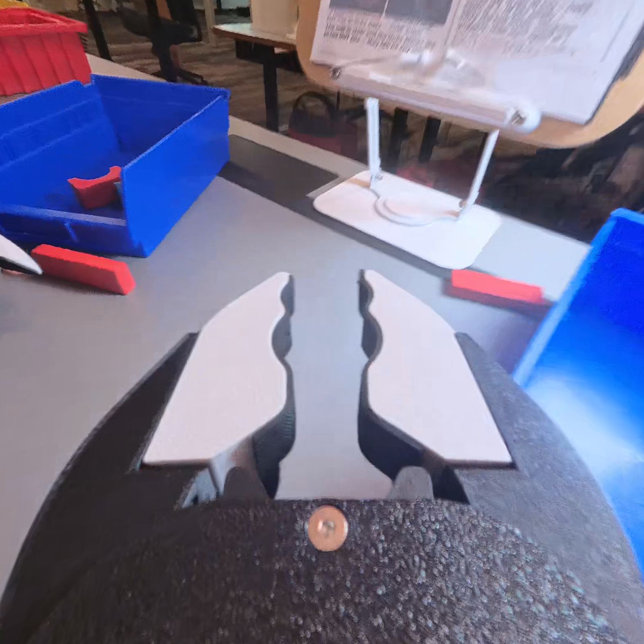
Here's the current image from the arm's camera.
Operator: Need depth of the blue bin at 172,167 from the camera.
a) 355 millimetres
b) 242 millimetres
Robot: a
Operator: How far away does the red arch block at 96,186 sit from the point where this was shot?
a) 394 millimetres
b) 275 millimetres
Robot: a
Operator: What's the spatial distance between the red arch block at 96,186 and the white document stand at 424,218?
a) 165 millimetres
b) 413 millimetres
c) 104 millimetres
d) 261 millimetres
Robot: b
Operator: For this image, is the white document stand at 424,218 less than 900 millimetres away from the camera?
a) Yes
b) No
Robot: a
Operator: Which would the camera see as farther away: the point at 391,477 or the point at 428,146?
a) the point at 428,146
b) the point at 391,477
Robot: a
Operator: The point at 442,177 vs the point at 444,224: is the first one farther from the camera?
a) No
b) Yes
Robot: b
